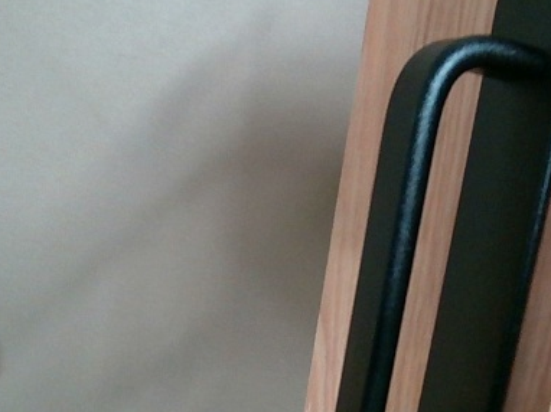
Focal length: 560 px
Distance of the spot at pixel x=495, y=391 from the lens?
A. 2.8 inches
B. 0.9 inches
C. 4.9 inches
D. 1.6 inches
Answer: C
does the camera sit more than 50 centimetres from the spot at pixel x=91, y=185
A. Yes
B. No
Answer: B
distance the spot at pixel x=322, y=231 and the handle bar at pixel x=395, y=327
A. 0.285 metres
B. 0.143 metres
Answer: A
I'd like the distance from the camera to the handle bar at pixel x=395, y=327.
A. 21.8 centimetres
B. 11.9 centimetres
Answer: B
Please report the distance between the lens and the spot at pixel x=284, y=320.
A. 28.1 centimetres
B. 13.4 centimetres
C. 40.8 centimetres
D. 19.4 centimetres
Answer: C
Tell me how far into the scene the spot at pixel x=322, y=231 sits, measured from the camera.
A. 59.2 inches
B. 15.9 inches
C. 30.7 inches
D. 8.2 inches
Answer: B
